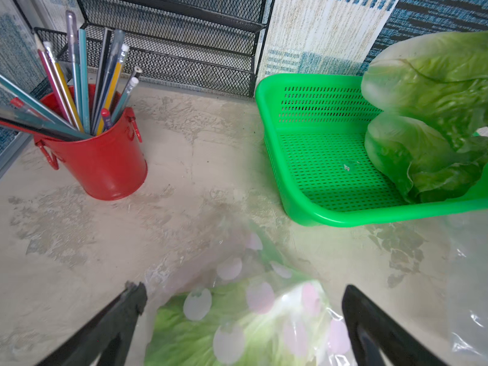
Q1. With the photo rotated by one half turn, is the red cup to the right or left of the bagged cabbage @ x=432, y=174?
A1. right

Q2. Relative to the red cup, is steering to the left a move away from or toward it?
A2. toward

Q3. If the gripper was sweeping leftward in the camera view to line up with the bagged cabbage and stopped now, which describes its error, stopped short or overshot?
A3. overshot

